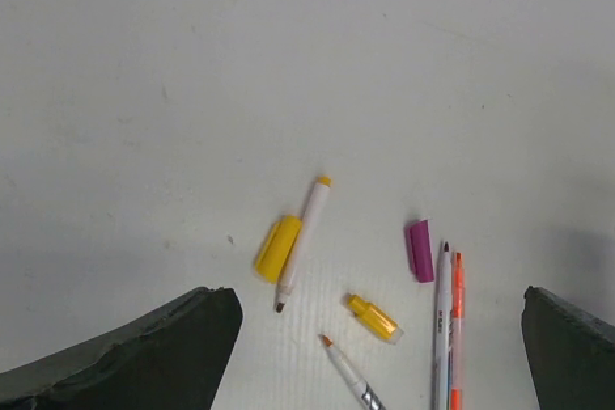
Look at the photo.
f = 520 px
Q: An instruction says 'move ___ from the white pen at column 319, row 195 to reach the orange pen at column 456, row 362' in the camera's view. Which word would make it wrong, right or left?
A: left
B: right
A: A
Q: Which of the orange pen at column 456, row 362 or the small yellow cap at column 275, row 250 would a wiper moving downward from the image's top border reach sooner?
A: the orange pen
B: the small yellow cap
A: B
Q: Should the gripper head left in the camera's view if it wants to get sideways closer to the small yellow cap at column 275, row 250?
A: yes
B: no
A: A
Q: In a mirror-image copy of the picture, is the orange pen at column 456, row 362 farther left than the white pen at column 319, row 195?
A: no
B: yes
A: B
